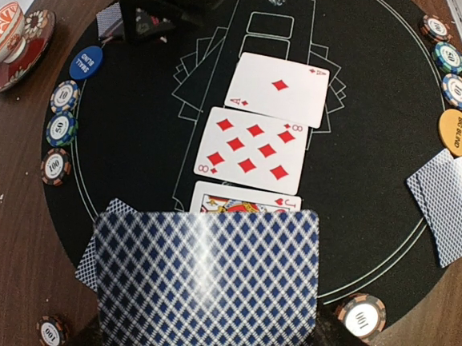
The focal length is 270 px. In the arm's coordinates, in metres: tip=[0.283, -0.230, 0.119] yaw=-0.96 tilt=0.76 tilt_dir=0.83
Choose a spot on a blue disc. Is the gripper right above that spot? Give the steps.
Blue disc: at (87, 61)
Going straight down, the gripper lands at: (215, 301)
Gap right in the image ~ -0.174 m
Gap up in the image ~ 0.219 m
Image right, in the arm's axes = (cos(yaw), sin(yaw)) = (cos(-0.96), sin(-0.96)) = (0.574, -0.819)
Image up, in the arm's axes = (-sin(yaw), cos(yaw)) = (0.819, 0.574)
Move = gap right * image right + gap up * image up = -0.174 * (0.574, -0.819) + 0.219 * (0.819, 0.574) = (0.079, 0.268) m
Goal = tip + move = (0.283, -0.230) + (0.079, 0.268) = (0.362, 0.038) m
Length of the move = sqrt(0.079**2 + 0.268**2) = 0.279 m
Lined up (within 0.02 m)? 0.279 >= 0.02, so no
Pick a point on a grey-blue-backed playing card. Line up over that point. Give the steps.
Grey-blue-backed playing card: at (186, 278)
Going straight down, the gripper lands at: (215, 301)
Gap right in the image ~ 0.001 m
Gap up in the image ~ 0.014 m
Image right, in the arm's axes = (cos(yaw), sin(yaw)) = (cos(-0.96), sin(-0.96)) = (0.574, -0.819)
Image up, in the arm's axes = (-sin(yaw), cos(yaw)) = (0.819, 0.574)
Move = gap right * image right + gap up * image up = 0.001 * (0.574, -0.819) + 0.014 * (0.819, 0.574) = (0.012, 0.007) m
Goal = tip + move = (0.283, -0.230) + (0.012, 0.007) = (0.295, -0.223) m
Length of the move = sqrt(0.012**2 + 0.007**2) = 0.014 m
Already lined up (within 0.02 m)? 0.014 < 0.02, so yes
